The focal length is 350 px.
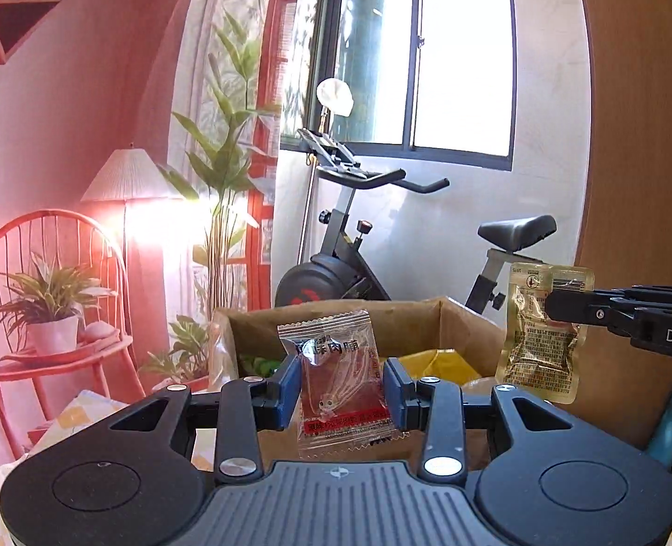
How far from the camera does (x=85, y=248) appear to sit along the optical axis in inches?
25.86

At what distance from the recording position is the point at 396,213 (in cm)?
148.7

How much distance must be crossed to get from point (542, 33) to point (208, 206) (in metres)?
1.386

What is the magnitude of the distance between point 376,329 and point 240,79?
2.789ft

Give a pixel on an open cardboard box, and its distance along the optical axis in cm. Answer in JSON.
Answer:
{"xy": [467, 334], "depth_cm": 40.1}

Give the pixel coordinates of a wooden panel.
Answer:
(649,153)

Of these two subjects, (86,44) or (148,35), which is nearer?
(86,44)

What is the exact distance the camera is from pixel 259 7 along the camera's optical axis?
33.09 inches

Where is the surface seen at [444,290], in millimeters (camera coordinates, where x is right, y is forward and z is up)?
(445, 1386, -68)

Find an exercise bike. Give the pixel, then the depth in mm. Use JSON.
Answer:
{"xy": [350, 255], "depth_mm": 1299}

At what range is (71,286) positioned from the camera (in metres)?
0.643

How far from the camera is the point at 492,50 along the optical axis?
3.951 feet

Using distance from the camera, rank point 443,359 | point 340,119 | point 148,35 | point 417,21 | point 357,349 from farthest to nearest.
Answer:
point 340,119 → point 417,21 → point 148,35 → point 443,359 → point 357,349

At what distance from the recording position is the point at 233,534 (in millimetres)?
41

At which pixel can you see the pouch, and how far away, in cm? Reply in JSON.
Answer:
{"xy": [539, 339], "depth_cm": 18.8}

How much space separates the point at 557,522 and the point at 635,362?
2.359 feet

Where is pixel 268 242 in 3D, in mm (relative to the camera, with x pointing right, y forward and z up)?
(-225, 1140, 103)

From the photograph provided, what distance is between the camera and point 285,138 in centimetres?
156.2

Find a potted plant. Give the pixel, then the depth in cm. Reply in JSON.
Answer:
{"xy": [51, 311], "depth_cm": 60.7}

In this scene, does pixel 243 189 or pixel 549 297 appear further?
pixel 243 189

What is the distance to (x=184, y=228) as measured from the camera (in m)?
0.878

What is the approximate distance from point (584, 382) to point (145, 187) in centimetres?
109.3

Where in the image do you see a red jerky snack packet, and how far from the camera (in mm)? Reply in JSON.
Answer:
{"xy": [340, 381], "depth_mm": 148}
